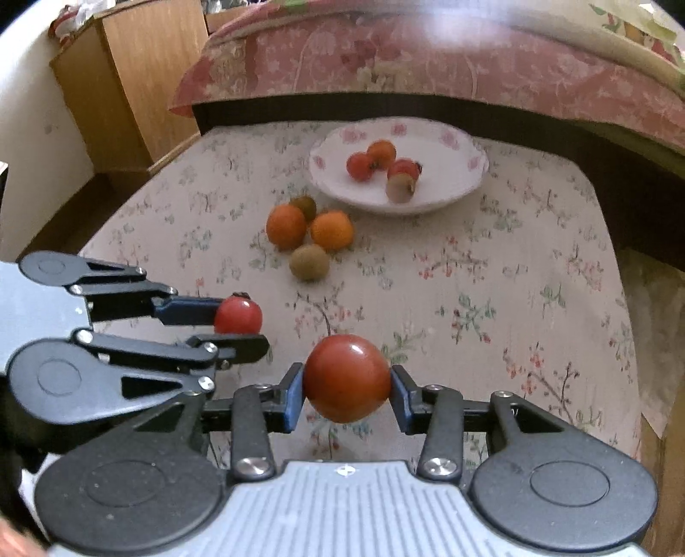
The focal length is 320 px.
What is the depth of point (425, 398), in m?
0.103
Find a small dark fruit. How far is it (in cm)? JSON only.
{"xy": [305, 206], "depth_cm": 27.6}
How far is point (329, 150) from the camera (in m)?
0.326
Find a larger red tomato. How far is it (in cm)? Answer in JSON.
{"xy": [347, 377], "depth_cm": 12.6}
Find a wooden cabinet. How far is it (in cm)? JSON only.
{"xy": [141, 86], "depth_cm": 58.8}
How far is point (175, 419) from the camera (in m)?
0.075
